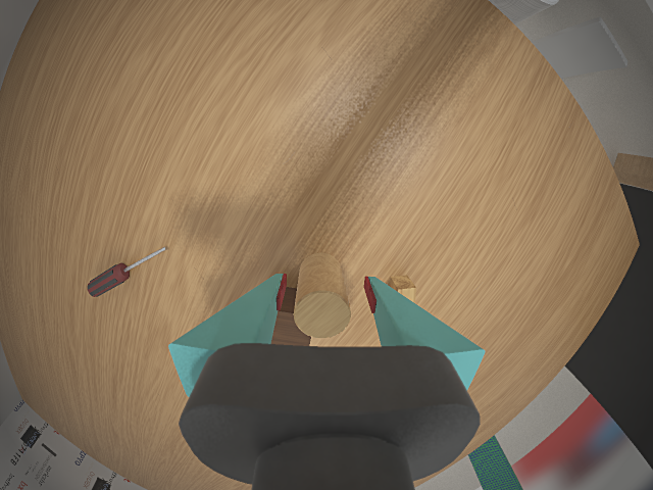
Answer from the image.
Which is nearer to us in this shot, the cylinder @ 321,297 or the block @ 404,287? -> The cylinder
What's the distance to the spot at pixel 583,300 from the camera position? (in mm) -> 273mm
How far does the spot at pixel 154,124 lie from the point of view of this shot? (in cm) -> 19.0cm
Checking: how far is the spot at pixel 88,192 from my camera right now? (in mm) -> 203mm
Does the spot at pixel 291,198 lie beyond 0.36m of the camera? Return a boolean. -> False
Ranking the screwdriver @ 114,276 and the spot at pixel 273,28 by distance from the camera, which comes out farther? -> The screwdriver @ 114,276
